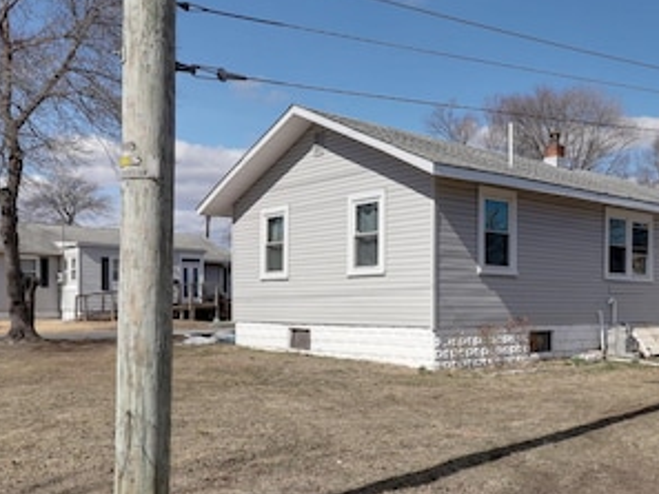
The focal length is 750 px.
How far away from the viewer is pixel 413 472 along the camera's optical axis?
20.0ft

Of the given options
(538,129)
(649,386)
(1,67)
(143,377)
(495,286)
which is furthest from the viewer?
(538,129)

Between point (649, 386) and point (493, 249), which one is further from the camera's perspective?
point (493, 249)

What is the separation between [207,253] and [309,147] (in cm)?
2232

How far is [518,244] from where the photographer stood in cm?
1456

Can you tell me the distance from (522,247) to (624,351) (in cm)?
367

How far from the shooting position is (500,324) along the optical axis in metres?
14.2

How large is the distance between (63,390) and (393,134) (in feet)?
26.8

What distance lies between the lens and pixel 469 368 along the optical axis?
44.8ft

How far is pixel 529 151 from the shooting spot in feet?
141

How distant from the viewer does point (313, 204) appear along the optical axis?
16.5 m

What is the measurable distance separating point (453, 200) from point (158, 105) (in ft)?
31.8

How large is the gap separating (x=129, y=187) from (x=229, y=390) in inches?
282

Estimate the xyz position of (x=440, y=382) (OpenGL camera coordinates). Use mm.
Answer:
(1800, -2185, -11912)

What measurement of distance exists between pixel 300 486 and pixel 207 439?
6.70 ft

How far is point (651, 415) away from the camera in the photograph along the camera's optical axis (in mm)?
8467

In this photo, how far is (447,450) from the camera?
687 cm

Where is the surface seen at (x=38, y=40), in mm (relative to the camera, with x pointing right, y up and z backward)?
(-6389, 4656, -18243)

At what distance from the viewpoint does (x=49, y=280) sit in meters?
36.5

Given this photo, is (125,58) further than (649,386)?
No

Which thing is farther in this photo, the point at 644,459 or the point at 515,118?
the point at 515,118

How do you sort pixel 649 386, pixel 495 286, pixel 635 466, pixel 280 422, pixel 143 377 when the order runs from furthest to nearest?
pixel 495 286, pixel 649 386, pixel 280 422, pixel 635 466, pixel 143 377

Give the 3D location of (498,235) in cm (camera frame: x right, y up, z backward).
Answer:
(333, 22, -1437)
